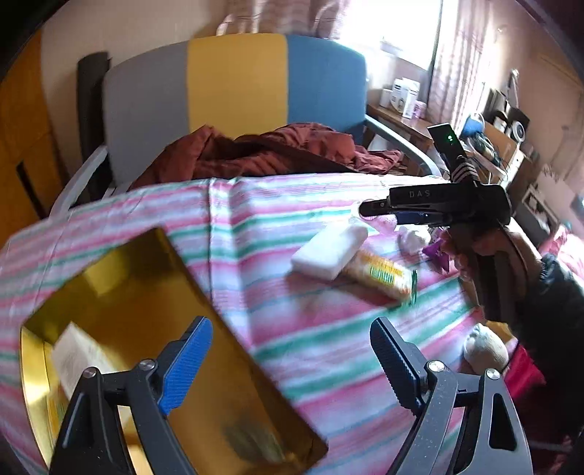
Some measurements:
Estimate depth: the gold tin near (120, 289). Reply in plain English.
It's 22.4 cm away.
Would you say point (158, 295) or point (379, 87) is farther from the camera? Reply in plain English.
Point (379, 87) is further away.
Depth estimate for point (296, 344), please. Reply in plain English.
Depth: 21.0 cm.
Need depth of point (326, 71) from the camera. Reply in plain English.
Somewhere near 67.7 cm.
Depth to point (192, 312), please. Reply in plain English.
21.9 cm or so.
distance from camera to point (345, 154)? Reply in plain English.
Its depth is about 52.3 cm.
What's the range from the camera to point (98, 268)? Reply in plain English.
Estimated at 19.4 cm.
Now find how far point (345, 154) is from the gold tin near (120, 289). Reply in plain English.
Straight line: 55.5 cm.
